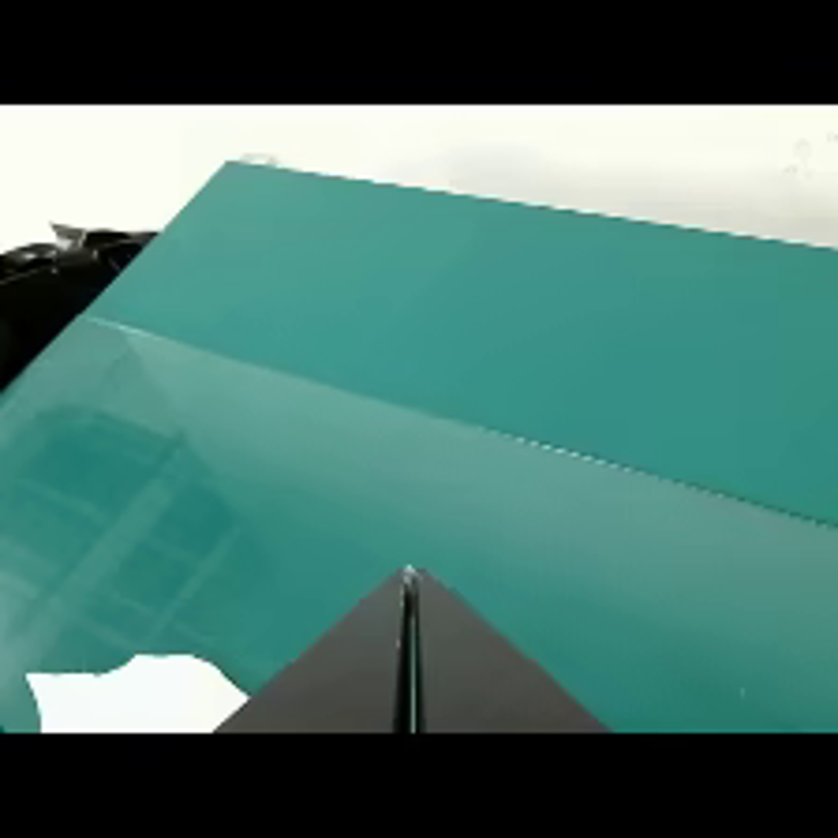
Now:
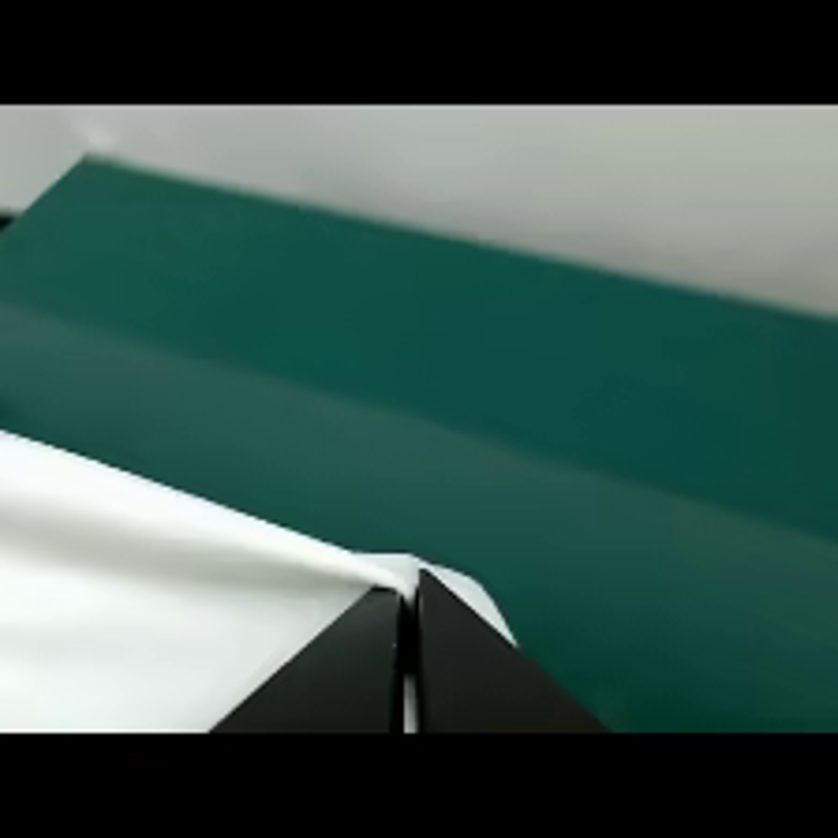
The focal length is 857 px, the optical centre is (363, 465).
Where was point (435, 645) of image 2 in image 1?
on the gripper
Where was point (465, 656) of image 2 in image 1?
on the gripper
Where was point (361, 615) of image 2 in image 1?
on the gripper
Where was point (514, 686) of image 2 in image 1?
on the gripper
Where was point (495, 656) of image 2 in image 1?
on the gripper
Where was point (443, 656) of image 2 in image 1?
on the gripper
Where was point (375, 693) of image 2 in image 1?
on the gripper
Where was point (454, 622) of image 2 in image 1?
on the gripper
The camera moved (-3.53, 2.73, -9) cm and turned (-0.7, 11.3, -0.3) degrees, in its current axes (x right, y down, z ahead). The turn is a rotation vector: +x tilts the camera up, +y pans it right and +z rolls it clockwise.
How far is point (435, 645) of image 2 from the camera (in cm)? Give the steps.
Same point in image 1: it moves with the camera, so can't triangulate
Estimated depth ≈ 13.0 cm
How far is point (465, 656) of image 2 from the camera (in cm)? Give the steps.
Same point in image 1: it moves with the camera, so can't triangulate
Estimated depth ≈ 12.4 cm
